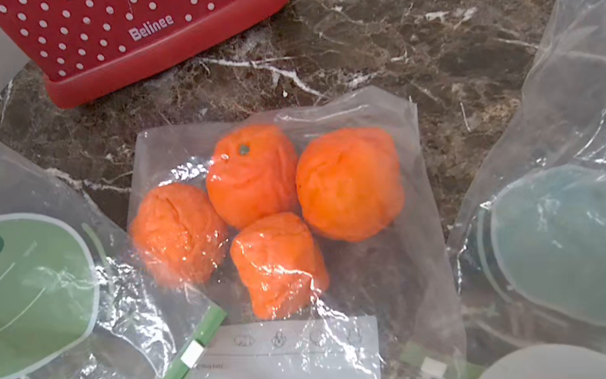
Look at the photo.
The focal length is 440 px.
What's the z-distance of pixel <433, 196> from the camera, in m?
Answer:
Around 0.333 metres.
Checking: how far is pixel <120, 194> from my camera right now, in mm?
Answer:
415 millimetres from the camera.
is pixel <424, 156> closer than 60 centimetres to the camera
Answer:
Yes.
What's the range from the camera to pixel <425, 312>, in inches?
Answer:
I'd say 11.4 inches.
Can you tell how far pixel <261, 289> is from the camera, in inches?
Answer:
I'd estimate 11.2 inches.
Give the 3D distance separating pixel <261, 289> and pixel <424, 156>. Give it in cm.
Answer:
16.3 centimetres or so.
